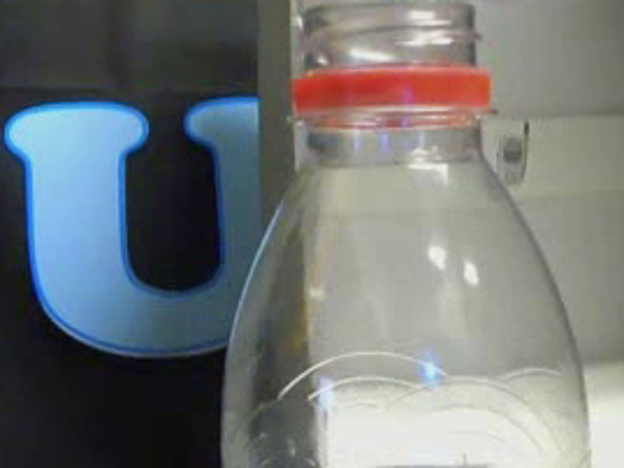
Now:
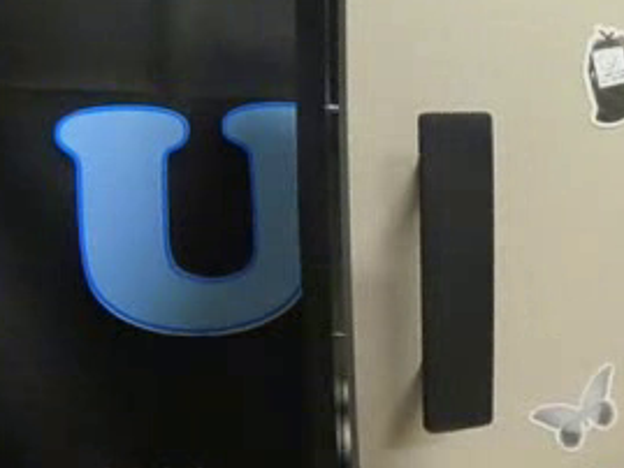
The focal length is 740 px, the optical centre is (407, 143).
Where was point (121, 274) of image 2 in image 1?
[73, 284]
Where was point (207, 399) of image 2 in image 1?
[157, 428]
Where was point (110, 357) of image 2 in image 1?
[57, 377]
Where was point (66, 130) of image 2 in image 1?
[16, 129]
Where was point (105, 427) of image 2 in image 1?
[53, 453]
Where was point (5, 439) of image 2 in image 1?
out of view
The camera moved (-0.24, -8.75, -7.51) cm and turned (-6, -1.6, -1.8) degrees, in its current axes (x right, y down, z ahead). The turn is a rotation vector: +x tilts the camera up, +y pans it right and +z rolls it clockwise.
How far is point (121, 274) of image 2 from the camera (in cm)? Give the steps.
Same point in image 1: (73, 284)
Lens distortion: too large to triangulate
Depth ≈ 78.4 cm
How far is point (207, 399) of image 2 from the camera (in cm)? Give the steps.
Same point in image 1: (157, 428)
Lens distortion: too large to triangulate
Depth ≈ 79.6 cm
